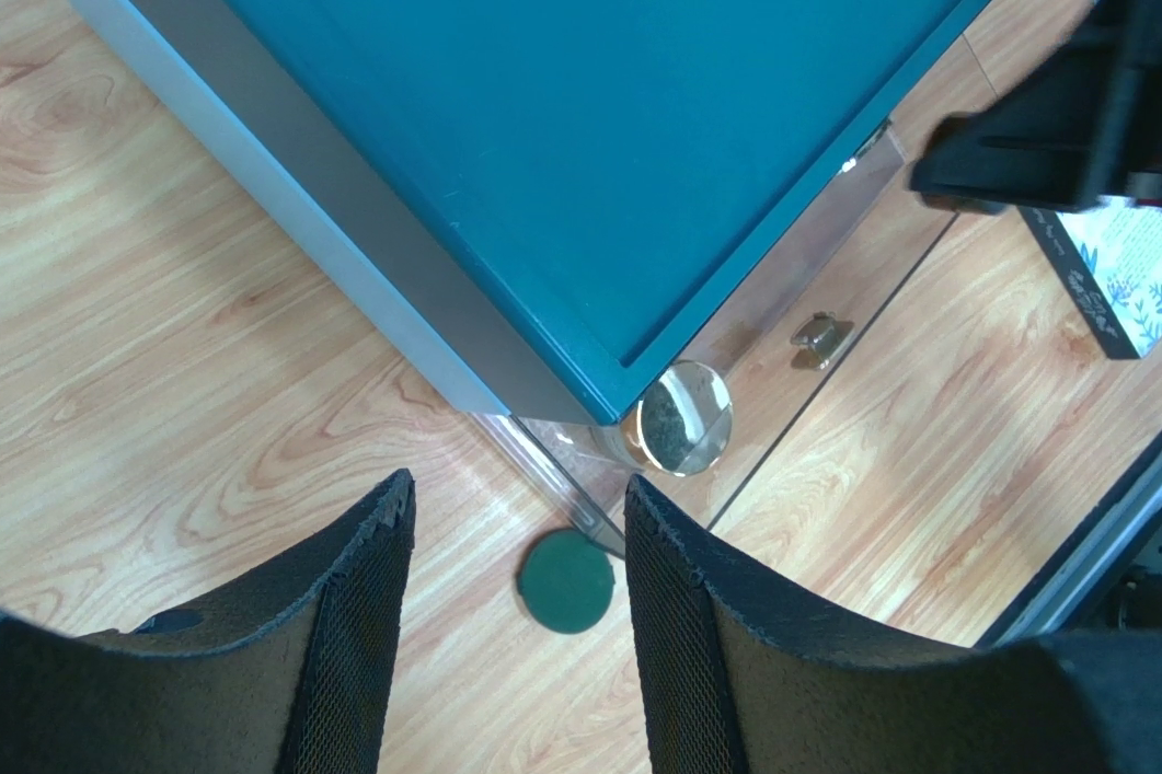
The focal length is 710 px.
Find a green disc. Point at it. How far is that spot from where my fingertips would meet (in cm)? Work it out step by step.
Where the fingertips would meet: pixel (517, 492), depth ≈ 14.9 cm
Green disc: pixel (567, 573), depth ≈ 37.0 cm
Ahead = object depth − fingertip depth = 37.0 − 14.9 = 22.1 cm
Right of the fingertips ≈ 2.5 cm
Down from the fingertips ≈ 7.0 cm
Total distance = √(ahead² + right² + down²) = √(22.1² + 2.5² + 7.0²) = 23.3 cm
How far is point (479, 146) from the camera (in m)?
0.188
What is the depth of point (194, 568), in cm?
31.1
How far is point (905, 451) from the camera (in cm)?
46.1
